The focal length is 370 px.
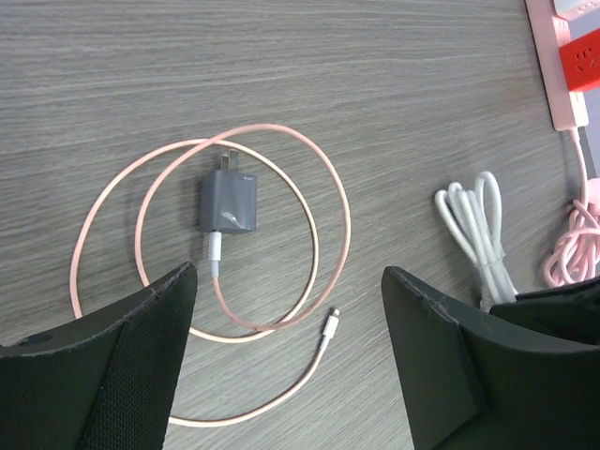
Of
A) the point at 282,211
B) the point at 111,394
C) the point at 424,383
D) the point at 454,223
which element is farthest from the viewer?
the point at 454,223

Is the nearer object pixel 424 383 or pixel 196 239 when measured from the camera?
pixel 424 383

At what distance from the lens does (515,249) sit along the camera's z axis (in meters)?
0.41

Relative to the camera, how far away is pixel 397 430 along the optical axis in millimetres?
289

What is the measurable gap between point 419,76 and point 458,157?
0.297 ft

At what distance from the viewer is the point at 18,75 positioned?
7.27 inches

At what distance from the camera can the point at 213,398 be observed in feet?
0.71

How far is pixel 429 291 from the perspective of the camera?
0.11m

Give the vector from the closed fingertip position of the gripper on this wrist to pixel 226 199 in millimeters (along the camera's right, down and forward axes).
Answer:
(-38, -34, 57)

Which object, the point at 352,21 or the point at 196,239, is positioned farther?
the point at 352,21

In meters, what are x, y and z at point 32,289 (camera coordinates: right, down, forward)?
(-0.131, 0.030, 0.178)

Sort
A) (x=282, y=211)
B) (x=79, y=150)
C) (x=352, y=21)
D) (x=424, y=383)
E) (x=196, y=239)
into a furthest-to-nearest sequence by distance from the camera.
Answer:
(x=352, y=21) > (x=282, y=211) > (x=196, y=239) > (x=79, y=150) > (x=424, y=383)

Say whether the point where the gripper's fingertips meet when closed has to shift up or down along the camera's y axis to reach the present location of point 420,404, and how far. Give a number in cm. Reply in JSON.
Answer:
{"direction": "down", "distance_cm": 3.3}

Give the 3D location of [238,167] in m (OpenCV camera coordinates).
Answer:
(-0.041, -0.039, 0.243)

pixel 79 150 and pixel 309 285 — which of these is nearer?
pixel 79 150

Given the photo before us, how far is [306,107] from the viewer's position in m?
0.28

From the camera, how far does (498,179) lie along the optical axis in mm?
408

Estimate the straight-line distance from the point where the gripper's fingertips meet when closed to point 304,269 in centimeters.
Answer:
11.2

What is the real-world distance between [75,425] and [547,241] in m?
0.52

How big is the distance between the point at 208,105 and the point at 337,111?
10.8 centimetres

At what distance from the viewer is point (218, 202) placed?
0.20 m

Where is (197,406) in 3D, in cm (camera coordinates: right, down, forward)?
(-6.0, 10.4, 21.2)

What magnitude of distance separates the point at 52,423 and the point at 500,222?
0.38 m

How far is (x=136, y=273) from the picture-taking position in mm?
203

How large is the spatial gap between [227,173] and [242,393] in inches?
5.29

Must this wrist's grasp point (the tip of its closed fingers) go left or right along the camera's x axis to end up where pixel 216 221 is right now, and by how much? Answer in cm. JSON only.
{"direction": "left", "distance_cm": 4.4}

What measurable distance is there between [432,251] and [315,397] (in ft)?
0.55
